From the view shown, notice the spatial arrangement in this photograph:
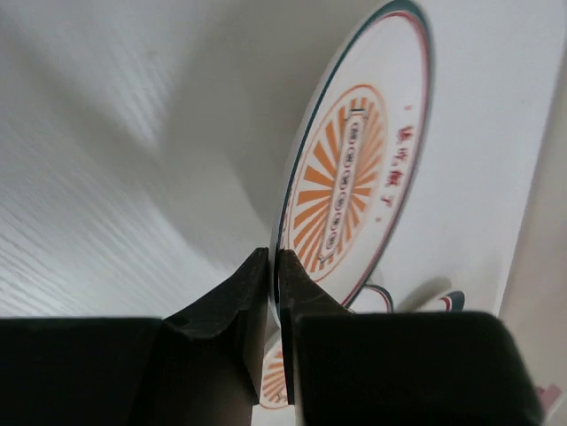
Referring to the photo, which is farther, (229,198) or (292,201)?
(229,198)

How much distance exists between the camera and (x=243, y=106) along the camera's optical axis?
15.6 cm

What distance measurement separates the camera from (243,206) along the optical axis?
0.601ft

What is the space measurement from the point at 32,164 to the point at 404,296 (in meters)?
0.346

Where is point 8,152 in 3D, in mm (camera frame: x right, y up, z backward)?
(-95, 22, -117)

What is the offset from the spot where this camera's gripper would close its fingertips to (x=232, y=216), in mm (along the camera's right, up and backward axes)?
(-22, 17, -33)

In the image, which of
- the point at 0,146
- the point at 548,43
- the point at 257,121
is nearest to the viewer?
the point at 0,146

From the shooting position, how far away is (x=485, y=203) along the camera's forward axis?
1.274ft

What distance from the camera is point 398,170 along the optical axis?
23.4 centimetres

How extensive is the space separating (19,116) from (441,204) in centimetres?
31.3

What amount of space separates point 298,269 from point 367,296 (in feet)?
0.635

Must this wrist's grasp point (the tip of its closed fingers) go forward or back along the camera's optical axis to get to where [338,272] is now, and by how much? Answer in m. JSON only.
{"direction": "forward", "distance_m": 0.064}

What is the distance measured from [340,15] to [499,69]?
0.604 feet

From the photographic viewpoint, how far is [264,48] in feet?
0.493

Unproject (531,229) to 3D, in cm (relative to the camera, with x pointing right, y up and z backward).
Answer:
(37.0, -1.7, -51.7)

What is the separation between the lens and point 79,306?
15.8 centimetres

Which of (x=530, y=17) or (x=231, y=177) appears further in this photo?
(x=530, y=17)

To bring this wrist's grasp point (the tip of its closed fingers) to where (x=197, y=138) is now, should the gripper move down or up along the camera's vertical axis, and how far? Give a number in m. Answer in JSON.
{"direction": "up", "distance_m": 0.051}

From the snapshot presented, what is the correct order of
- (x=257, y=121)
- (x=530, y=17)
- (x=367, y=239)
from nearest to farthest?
(x=257, y=121) → (x=367, y=239) → (x=530, y=17)

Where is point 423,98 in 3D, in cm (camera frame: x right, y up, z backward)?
(8.8, 7.7, -22.2)

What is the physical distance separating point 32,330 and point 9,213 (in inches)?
4.73

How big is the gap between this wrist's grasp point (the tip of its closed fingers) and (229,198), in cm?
4.3

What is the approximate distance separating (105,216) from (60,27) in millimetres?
70

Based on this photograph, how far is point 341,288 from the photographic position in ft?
0.735

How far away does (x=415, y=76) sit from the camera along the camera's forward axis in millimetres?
204

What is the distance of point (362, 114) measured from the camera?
176 mm

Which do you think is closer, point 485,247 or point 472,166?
point 472,166
